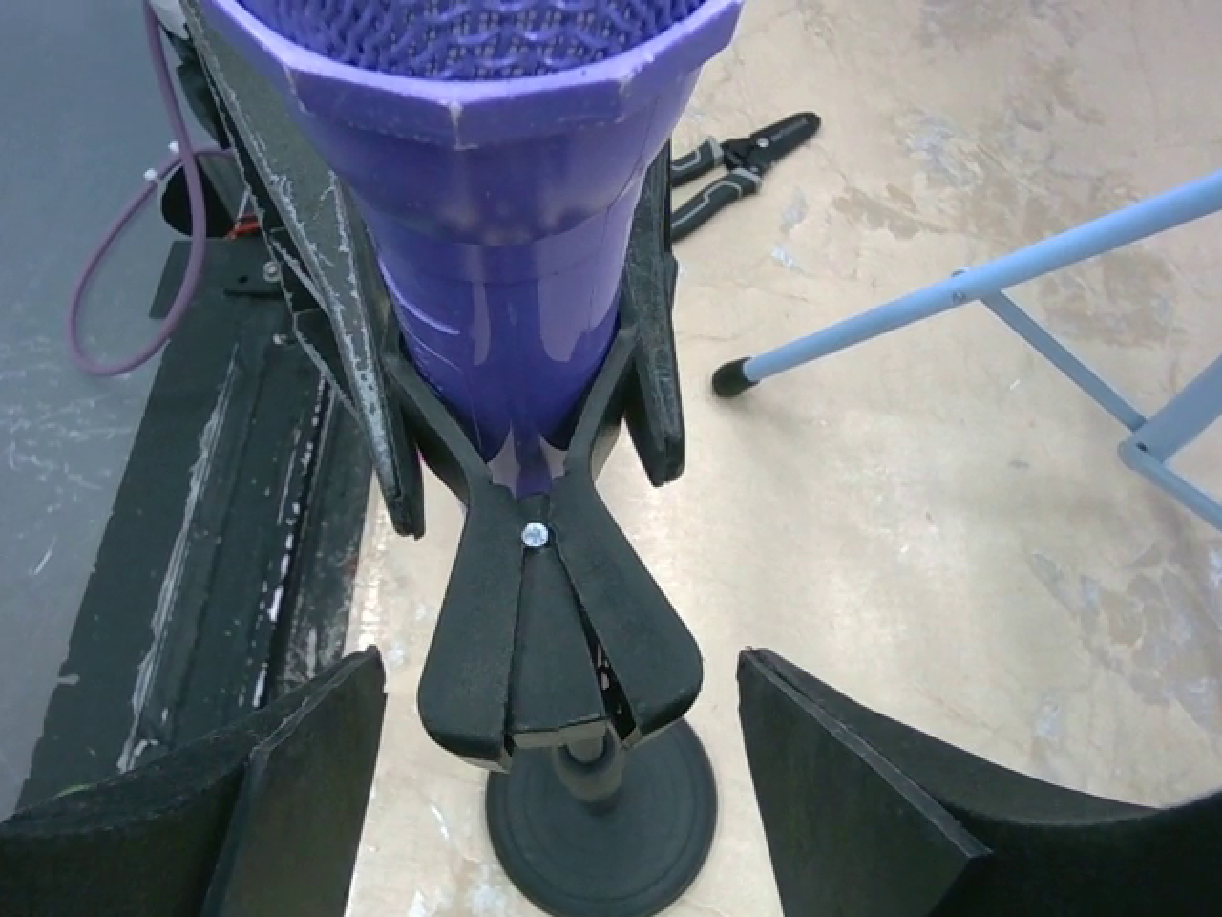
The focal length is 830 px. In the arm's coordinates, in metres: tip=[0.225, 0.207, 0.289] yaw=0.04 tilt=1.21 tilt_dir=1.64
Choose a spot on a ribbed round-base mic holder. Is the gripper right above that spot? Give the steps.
Ribbed round-base mic holder: pixel (600, 812)
Where the gripper would land: (559, 672)
Gap right in the picture ≈ 0.000 m
Gap up in the picture ≈ -0.001 m
Picture right, in the arm's axes = (cos(yaw), sin(yaw)) = (cos(0.04), sin(0.04)) = (0.999, 0.040)
Picture up, in the arm's axes = (-sin(yaw), cos(yaw)) = (-0.040, 0.999)
Move = gap right × picture right + gap up × picture up = 0.000 × (0.999, 0.040) + (-0.001) × (-0.040, 0.999) = (0.000, -0.001) m
New position = tip + move = (0.225, 0.207) + (0.000, -0.001) = (0.225, 0.206) m
Length of the move = √(0.000² + (-0.001)²) = 0.001 m
Lined up (within 0.02 m)? 0.001 < 0.02, so yes
